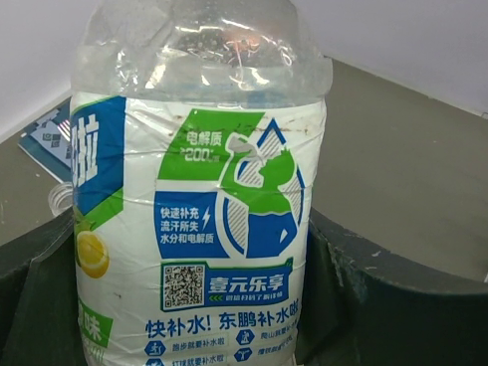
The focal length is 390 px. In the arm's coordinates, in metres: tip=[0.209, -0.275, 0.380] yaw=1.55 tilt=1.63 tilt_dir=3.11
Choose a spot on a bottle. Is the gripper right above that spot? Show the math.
Bottle: at (201, 77)
Spot straight below the gripper: (192, 197)
Error right in the picture ~ 0.010 m
Error up in the picture ~ -0.026 m (as if seen from straight overhead; perspective puts the point's pixel above the landing spot)
Picture right, in the arm's axes = (cos(yaw), sin(yaw)) = (cos(1.55), sin(1.55)) = (0.021, 1.000)
Picture up, in the arm's axes = (-sin(yaw), cos(yaw)) = (-1.000, 0.021)
Move = error right * picture right + error up * picture up = 0.010 * (0.021, 1.000) + (-0.026) * (-1.000, 0.021) = (0.026, 0.009) m
Target = tip + move = (0.209, -0.275) + (0.026, 0.009) = (0.235, -0.266) m
Distance to move = sqrt(0.026**2 + 0.009**2) = 0.028 m
Lined up (within 0.02 m)? 0.028 >= 0.02, so no
